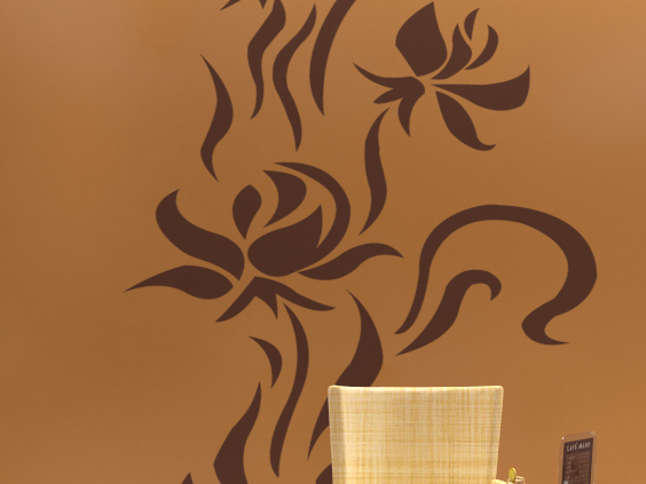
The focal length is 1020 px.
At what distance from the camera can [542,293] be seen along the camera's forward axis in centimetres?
448

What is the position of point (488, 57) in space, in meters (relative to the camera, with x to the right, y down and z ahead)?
(0.71, -0.79, 4.41)

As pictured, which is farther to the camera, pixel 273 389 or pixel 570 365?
pixel 570 365

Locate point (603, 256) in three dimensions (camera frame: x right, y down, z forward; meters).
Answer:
(1.25, 0.07, 4.55)

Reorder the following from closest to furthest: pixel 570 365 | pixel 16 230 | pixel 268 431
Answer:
1. pixel 16 230
2. pixel 268 431
3. pixel 570 365

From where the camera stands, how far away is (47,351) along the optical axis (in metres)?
3.94

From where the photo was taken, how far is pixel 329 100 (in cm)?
423

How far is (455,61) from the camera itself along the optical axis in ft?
14.3

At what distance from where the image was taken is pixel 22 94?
392cm

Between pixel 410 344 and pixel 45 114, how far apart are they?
177 centimetres

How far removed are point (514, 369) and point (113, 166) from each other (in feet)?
6.31

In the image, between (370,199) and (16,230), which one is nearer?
(16,230)

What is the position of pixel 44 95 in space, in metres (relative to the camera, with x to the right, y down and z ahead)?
(-1.08, -0.57, 3.94)

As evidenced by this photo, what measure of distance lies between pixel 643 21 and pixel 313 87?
61.7 inches

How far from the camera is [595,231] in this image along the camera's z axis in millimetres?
4544

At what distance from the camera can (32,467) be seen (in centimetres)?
393

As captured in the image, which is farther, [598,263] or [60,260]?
[598,263]

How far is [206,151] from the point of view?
4102 mm

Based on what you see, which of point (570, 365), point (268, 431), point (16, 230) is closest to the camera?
point (16, 230)

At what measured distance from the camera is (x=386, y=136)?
4293mm

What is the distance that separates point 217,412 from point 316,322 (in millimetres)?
552

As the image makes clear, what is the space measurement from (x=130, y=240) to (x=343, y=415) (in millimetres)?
1147

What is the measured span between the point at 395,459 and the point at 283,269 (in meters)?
0.91
